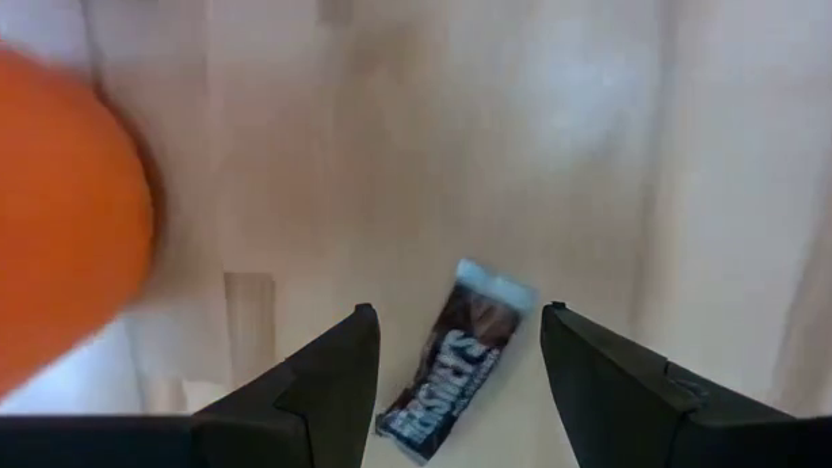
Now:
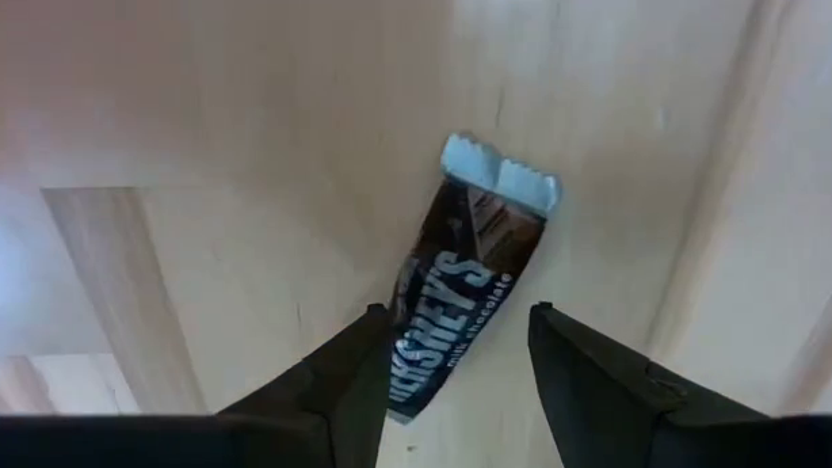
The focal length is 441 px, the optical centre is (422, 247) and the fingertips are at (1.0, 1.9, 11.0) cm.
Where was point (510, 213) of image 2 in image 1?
[497, 309]
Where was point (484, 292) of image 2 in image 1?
[480, 360]
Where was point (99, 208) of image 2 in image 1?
[252, 288]
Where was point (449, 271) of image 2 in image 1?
[456, 344]
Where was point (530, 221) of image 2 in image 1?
[511, 315]
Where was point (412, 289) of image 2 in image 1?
[431, 355]
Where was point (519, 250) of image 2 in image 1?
[499, 331]
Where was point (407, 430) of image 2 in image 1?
out of view
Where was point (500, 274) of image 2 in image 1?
[491, 349]
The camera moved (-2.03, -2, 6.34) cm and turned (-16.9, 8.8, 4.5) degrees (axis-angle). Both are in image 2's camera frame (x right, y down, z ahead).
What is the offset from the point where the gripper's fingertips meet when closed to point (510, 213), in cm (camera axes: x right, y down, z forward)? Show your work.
Same point in image 1: (497, 309)
Lens distortion: small
Corrected for the turn = (497, 309) rotated by (16.9, -8.8, -4.5) degrees = (428, 175)
Disparity in x = 428 - 510 = -82 px
Pixels from centre = 428 - 422 = 6 px
Depth = (focal length * move right - pixels from centre * move ahead) / disparity = (441 * (-2.03) - 6 * 6.34) / (-82) = (-895.23 - 38.04) / (-82) = -933.27 / (-82) = 11.4 cm
Right of the camera = (x - centre x) * depth / focal length = (510 - 422) * 11.4 / 441 = 2.3 cm
Down from the camera = (y - centre y) * depth / focal length = (213 - 247) * 11.4 / 441 = -0.9 cm
Offset = (right, down, depth) - fingertips = (2.3, -0.9, 11.4) - (1.0, 1.9, 11.0) = (1.3, -2.8, 0.4) cm
If I closed now, would that point be between the fingertips? no
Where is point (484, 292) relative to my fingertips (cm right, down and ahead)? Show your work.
Same point in image 1: (480, 360)
Lens distortion: small
Corrected for the turn = (480, 360) rotated by (16.9, -8.8, -4.5) degrees = (414, 225)
Disparity in x = 414 - 484 = -70 px
Pixels from centre = 414 - 422 = -8 px
Depth = (focal length * move right - pixels from centre * move ahead) / disparity = (441 * (-2.03) - (-8) * 6.34) / (-70) = (-895.23 - (-50.72)) / (-70) = -844.51 / (-70) = 12.1 cm
Right of the camera = (x - centre x) * depth / focal length = (484 - 422) * 12.1 / 441 = 1.7 cm
Down from the camera = (y - centre y) * depth / focal length = (292 - 247) * 12.1 / 441 = 1.2 cm
Offset = (right, down, depth) - fingertips = (1.7, 1.2, 12.1) - (1.0, 1.9, 11.0) = (0.7, -0.7, 1.1) cm
If I closed now, would that point be between the fingertips? maybe
